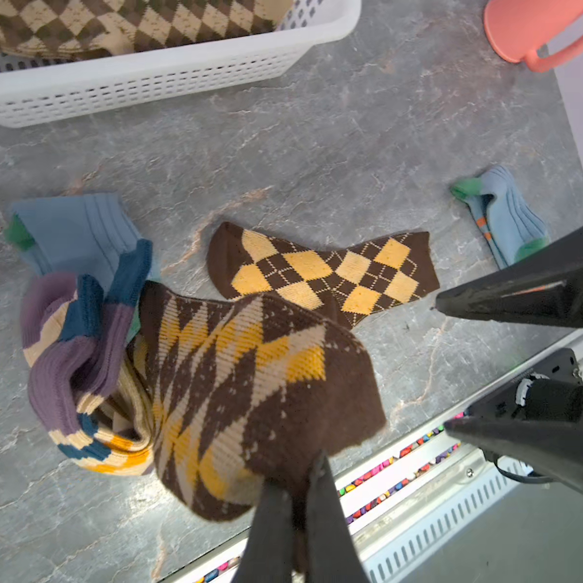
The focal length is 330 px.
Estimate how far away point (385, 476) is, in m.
0.374
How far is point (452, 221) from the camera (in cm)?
42.5
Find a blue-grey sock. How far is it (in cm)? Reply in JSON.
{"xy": [75, 237], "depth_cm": 27.5}
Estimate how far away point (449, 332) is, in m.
0.410
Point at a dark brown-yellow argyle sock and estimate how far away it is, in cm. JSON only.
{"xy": [251, 384], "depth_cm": 8.6}
